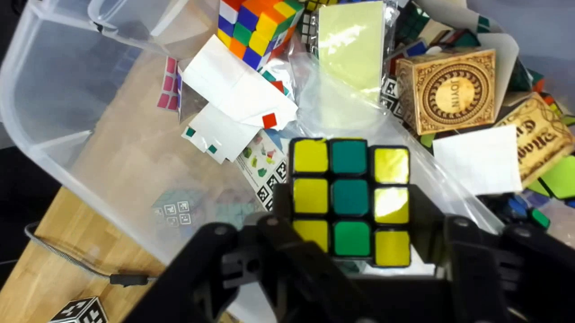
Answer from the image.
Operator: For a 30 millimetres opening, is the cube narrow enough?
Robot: nope
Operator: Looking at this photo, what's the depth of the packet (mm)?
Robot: 306
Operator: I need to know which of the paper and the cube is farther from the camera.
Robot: paper
